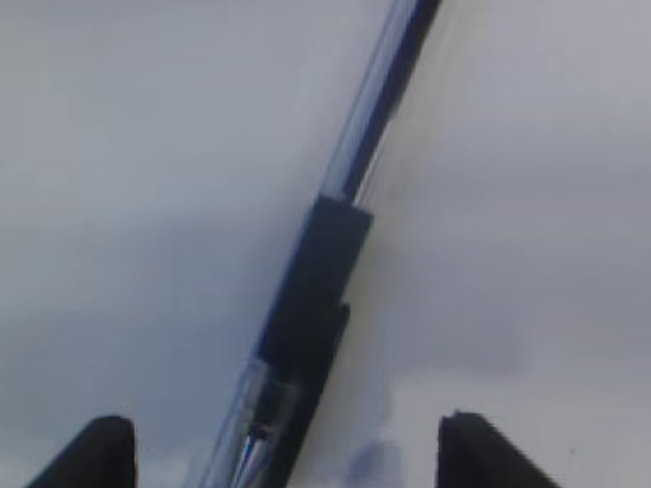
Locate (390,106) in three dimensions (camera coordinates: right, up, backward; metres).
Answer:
(0.011, 0.023, -0.143)

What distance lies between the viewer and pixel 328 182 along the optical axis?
143 millimetres

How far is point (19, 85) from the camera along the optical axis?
147 millimetres

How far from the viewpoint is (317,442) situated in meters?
0.15

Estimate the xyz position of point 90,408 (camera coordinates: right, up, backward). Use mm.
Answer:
(-42, -30, -148)

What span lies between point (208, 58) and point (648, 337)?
8.8cm

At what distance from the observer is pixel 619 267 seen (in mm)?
143

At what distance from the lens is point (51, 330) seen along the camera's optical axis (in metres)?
0.15

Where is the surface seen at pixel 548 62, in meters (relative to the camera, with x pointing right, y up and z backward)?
(0.037, 0.030, -0.143)

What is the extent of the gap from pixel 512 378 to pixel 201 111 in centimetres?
7.0

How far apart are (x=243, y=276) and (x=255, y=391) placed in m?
0.02

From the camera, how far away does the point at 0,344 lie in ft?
0.49

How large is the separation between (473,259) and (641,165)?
0.03 m

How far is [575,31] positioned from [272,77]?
1.99 inches

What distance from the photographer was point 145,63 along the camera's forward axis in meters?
0.14

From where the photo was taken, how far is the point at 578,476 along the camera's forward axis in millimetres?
145

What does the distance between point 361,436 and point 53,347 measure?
0.187ft

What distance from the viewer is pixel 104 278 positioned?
0.482 ft
